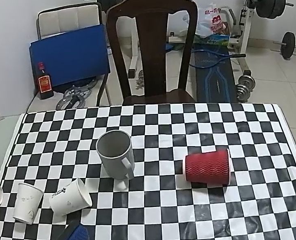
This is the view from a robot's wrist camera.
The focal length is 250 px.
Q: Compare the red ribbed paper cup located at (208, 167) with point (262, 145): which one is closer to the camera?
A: red ribbed paper cup located at (208, 167)
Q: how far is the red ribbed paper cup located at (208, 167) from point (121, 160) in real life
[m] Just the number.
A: 0.195
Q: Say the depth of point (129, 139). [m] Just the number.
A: 0.581
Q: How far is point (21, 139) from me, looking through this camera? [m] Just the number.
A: 0.744
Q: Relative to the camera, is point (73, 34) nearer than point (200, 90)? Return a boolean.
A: True
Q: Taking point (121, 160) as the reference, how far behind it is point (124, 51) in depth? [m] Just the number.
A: 1.880
